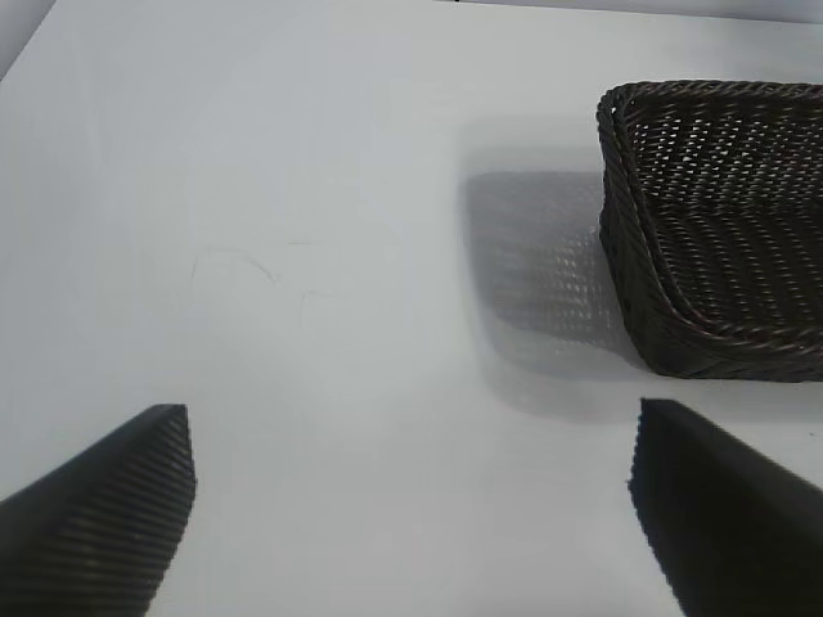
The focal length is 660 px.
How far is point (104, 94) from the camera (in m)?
0.53
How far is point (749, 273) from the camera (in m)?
0.46
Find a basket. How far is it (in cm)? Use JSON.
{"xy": [713, 215], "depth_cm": 49.1}
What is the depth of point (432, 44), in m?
0.60
